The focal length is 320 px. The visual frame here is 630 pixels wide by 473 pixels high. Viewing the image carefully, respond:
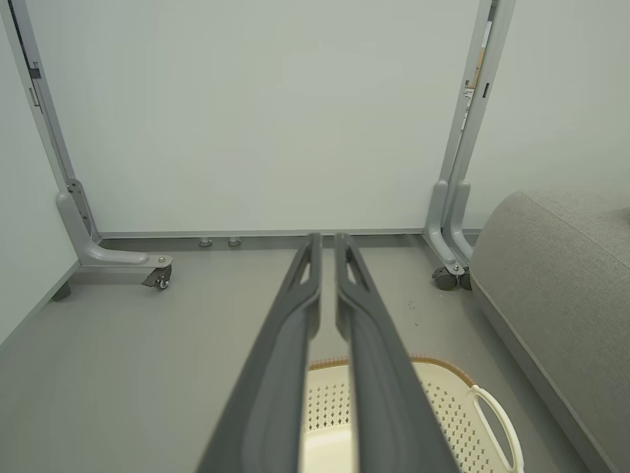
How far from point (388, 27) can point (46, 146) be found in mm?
760

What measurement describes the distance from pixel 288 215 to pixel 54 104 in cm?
59.6

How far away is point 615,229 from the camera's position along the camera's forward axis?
471mm

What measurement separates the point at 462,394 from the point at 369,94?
25.24 inches

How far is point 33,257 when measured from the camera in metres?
0.622

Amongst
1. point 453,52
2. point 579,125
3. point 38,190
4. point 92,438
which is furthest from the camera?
point 579,125

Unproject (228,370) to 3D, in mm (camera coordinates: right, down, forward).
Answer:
(-170, 262, 640)

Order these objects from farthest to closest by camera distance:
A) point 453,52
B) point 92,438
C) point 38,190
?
1. point 453,52
2. point 38,190
3. point 92,438

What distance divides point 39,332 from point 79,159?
40.1 centimetres

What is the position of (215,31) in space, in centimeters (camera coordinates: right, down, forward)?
(-20.7, -42.8, 65.3)

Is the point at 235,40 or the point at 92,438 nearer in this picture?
the point at 92,438

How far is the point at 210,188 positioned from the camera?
83.7cm

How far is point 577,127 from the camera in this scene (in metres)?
0.842

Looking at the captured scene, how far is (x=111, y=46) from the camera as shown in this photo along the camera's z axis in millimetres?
644

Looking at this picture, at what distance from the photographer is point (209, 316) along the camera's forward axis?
0.750 m

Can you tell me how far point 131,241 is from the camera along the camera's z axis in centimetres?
93.7

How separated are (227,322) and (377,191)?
51.5 cm

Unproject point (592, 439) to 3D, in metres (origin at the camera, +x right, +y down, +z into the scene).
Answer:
(0.385, 0.283, 0.429)

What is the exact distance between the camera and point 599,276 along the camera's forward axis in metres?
0.440

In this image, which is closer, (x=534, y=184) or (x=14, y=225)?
(x=14, y=225)

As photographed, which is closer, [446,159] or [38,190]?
[38,190]

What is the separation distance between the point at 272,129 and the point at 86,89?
412mm

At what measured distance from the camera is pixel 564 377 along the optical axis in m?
0.478
